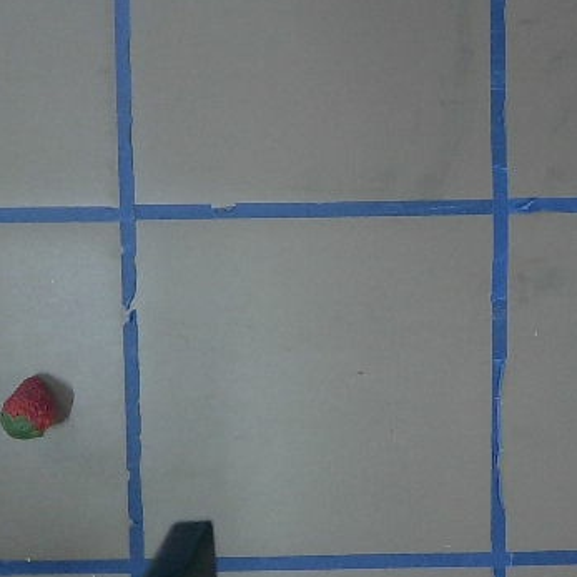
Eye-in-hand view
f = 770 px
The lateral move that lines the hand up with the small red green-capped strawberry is 24 centimeters to the left.
